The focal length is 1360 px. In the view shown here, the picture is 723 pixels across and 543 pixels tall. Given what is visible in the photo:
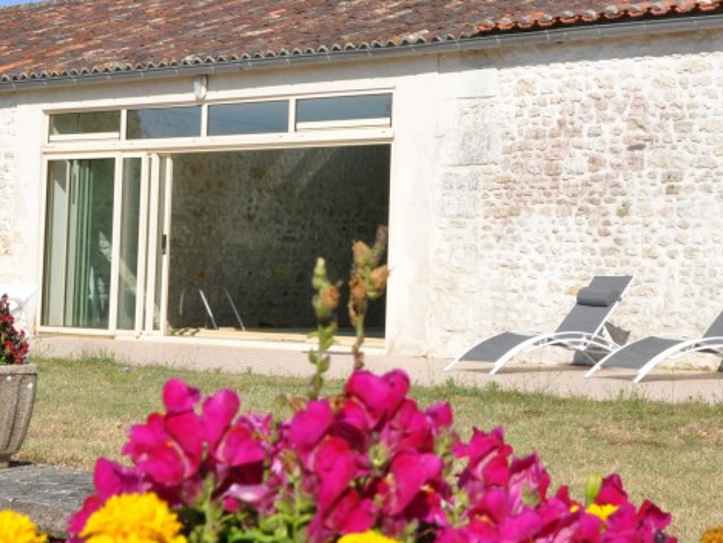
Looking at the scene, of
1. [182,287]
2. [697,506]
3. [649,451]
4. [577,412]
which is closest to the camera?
[697,506]

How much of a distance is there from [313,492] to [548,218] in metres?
11.0

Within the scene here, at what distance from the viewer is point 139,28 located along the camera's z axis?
55.9 feet

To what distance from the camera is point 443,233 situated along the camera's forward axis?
13034 mm

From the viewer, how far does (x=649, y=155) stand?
39.5 ft

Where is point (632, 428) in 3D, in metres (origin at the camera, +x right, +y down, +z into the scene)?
(1.56, 0.90, 7.77)

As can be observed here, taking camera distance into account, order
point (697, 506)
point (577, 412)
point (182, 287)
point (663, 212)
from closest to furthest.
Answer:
point (697, 506) < point (577, 412) < point (663, 212) < point (182, 287)

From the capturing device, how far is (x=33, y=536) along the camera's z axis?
181 centimetres

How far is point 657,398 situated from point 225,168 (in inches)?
385

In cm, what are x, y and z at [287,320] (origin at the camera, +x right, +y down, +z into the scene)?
(-104, 68, 1927)

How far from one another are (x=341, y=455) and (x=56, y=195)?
14.8 metres

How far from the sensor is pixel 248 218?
18.4 metres

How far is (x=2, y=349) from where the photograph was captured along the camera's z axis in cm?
468

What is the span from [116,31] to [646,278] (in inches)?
327

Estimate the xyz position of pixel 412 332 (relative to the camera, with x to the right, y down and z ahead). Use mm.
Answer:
(495, 591, 13195)

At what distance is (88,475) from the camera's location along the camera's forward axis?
13.7ft

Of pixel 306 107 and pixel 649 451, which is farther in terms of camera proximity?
pixel 306 107

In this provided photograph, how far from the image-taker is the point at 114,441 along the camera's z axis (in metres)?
6.95

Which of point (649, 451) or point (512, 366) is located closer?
point (649, 451)

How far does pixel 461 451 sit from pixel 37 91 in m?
14.8

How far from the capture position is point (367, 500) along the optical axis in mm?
1740

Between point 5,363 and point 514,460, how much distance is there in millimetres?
3069

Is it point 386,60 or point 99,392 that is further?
point 386,60
